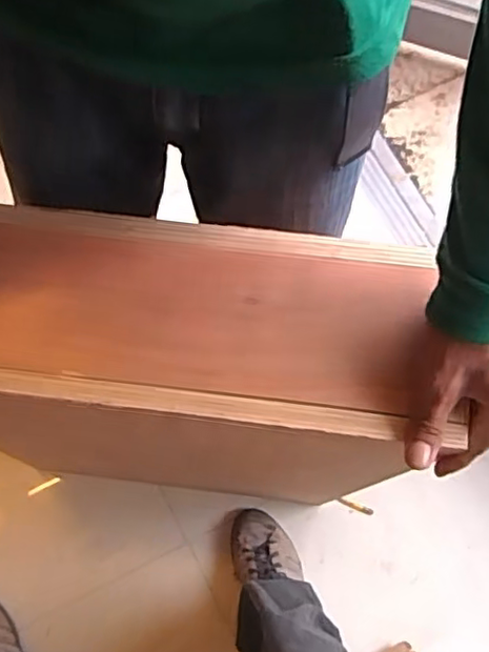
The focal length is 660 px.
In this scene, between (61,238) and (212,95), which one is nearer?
(212,95)

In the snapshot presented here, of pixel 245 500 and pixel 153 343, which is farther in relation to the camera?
pixel 245 500

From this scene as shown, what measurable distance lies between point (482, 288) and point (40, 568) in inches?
34.22

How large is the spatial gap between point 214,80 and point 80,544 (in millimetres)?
837

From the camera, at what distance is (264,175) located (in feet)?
1.82

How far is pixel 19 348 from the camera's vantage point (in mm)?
510

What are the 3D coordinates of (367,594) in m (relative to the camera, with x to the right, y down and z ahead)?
(0.195, 0.432, 1.039)

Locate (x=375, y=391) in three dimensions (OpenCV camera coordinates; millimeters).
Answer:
(99, 52, 511)

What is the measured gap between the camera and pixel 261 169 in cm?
54.9

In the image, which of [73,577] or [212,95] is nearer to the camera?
[212,95]

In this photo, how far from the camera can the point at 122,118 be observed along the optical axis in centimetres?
53.7

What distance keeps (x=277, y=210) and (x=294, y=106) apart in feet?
0.41

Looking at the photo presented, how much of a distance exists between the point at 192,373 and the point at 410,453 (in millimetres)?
172

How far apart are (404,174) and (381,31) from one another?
91.5 cm

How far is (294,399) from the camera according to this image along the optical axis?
0.51 metres

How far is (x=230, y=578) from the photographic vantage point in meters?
1.05

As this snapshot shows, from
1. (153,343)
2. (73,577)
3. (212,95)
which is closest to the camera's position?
(212,95)

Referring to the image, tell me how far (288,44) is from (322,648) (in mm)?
631

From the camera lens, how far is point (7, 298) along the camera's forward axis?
52.7cm

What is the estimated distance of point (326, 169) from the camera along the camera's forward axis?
0.55 metres

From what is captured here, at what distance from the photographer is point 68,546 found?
1.04 metres

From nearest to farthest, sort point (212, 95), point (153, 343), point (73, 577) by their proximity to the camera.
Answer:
point (212, 95) → point (153, 343) → point (73, 577)

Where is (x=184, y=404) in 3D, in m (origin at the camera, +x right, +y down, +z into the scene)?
(-0.047, 0.062, 0.504)
